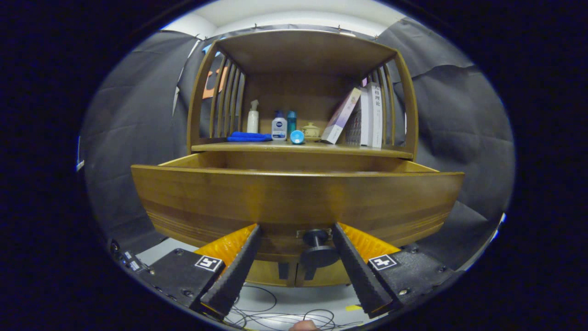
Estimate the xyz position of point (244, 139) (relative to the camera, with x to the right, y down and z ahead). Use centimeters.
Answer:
(-17.8, -10.7, 45.8)

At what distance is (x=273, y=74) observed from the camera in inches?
21.21

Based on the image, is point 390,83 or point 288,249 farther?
point 390,83

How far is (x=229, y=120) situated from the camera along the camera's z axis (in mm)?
476

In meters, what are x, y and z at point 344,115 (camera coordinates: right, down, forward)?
(0.147, -0.189, 0.424)

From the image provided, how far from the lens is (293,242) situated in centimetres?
14.6

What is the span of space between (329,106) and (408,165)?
1.470 ft

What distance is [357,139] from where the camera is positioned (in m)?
0.483

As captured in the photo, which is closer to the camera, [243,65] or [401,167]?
[401,167]

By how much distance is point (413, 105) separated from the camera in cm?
25.1

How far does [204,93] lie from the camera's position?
30.78 inches

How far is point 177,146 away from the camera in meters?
0.865

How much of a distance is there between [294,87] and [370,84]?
0.327 metres

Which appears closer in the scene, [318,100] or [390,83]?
[390,83]

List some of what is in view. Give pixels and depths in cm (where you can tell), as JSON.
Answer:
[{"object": "white book", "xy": [375, 115], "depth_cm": 40.8}, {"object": "small white bottle", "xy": [279, 128], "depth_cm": 55.7}, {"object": "knob", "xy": [317, 248]}]

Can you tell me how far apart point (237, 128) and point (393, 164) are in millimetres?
587

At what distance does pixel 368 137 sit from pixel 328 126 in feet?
0.538

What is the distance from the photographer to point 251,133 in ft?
1.537
